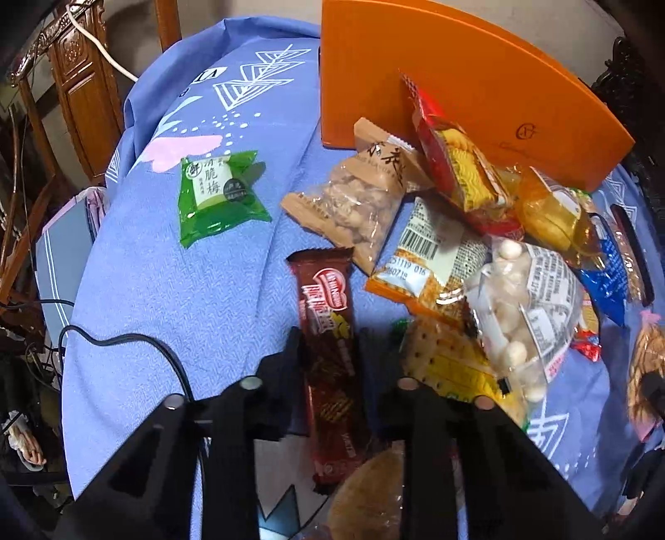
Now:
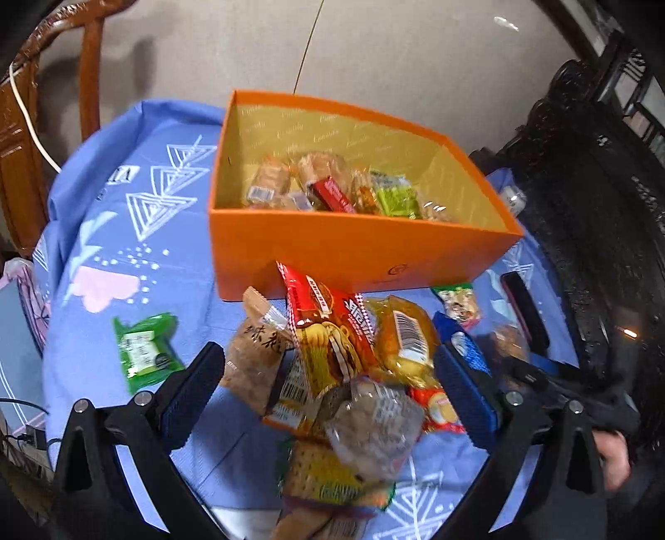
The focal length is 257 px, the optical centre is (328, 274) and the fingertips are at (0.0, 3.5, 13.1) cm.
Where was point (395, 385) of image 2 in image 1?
[547, 248]
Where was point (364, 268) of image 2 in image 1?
[492, 119]
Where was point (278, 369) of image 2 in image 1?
[397, 210]
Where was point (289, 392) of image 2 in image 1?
[411, 242]
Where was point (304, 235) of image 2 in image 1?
[429, 57]
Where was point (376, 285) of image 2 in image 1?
[503, 153]
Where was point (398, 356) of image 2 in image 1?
[547, 210]
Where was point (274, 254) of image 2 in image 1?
[395, 75]
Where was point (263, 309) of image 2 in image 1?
[380, 137]
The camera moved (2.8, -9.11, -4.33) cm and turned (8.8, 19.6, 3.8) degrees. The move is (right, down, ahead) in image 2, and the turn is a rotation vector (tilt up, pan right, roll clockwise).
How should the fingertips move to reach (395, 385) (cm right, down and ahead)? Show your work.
In image 1: (547, 248)
Lens distortion: too large to triangulate
Estimated depth ≈ 18.2 cm
Right of the camera ≈ 5.2 cm
Down from the camera ≈ 8.7 cm
Offset = (right, down, depth) − fingertips = (5.2, 8.7, 18.2) − (0.0, 3.5, 13.1) = (5.2, 5.2, 5.1) cm
Between the fingers? no
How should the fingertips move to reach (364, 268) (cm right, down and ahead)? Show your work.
In image 1: (492, 119)
Lens distortion: too large to triangulate
Estimated depth ≈ 21.9 cm
Right of the camera = (x − centre x) × depth / focal length = (364 − 328) × 21.9 / 257 = 3.1 cm
Down from the camera = (y − centre y) × depth / focal length = (268 − 274) × 21.9 / 257 = -0.5 cm
Offset = (right, down, depth) − fingertips = (3.1, -0.5, 21.9) − (0.0, 3.5, 13.1) = (3.1, -4.0, 8.8) cm
Between the fingers? no
